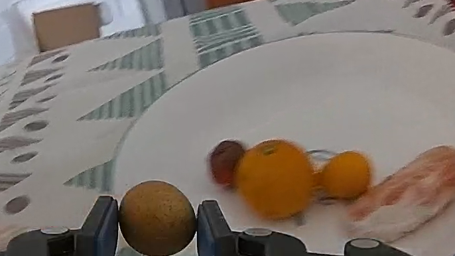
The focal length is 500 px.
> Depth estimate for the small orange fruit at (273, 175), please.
It's roughly 21.8 cm from the lens.
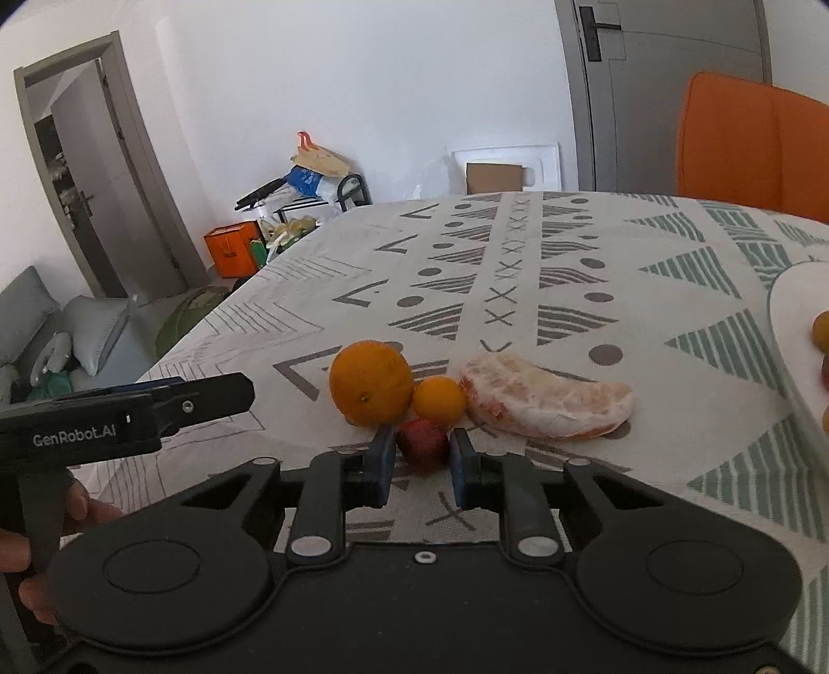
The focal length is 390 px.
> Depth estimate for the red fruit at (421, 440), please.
It's roughly 13.1 cm from the lens.
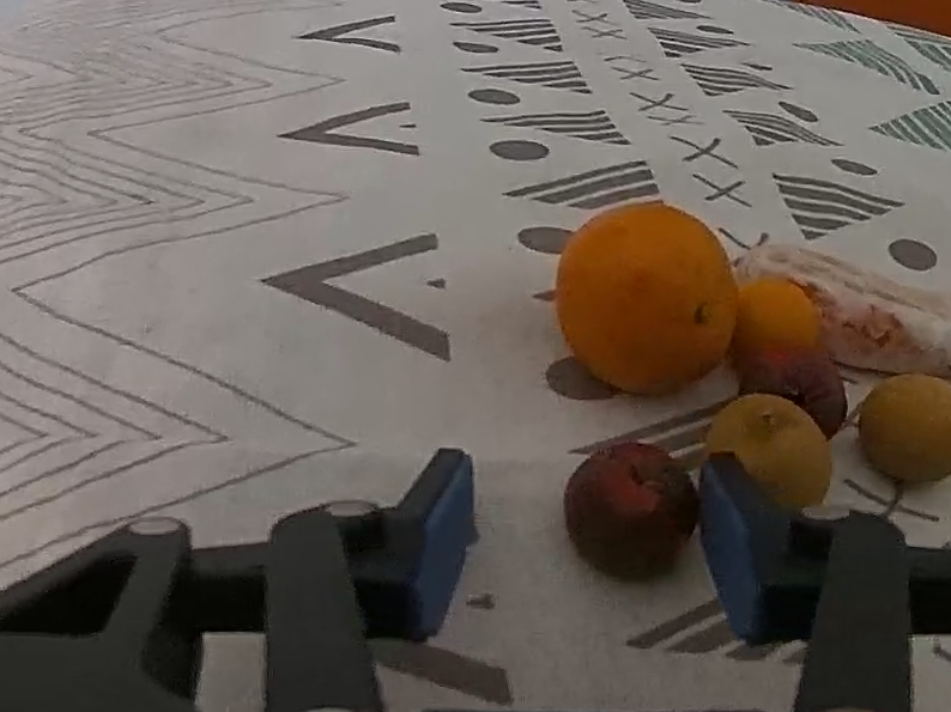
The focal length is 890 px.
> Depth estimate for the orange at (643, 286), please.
It's roughly 18.6 cm from the lens.
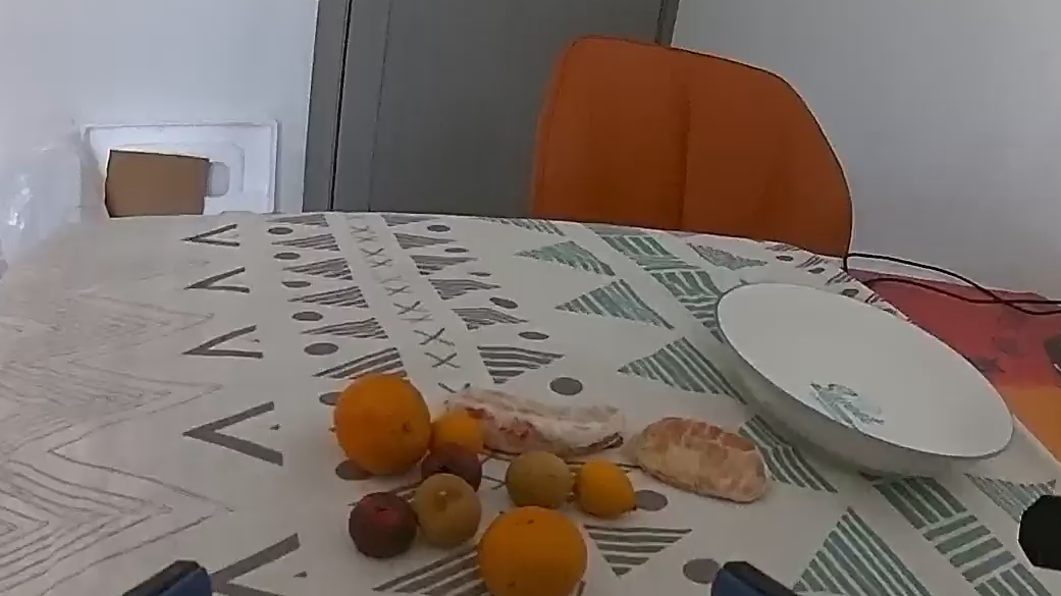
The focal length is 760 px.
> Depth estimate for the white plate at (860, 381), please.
It's roughly 45.9 cm from the lens.
